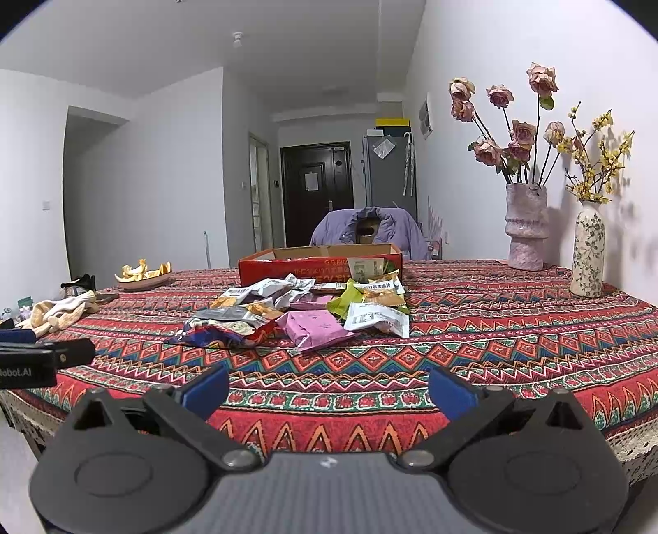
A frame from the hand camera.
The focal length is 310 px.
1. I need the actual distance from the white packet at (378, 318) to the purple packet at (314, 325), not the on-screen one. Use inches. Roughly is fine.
3 in.
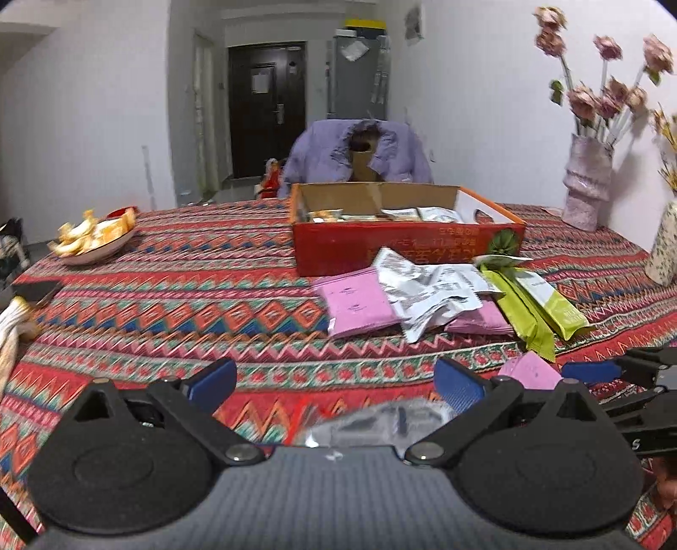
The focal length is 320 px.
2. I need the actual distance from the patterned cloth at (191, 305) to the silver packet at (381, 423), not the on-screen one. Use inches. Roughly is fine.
10 in.
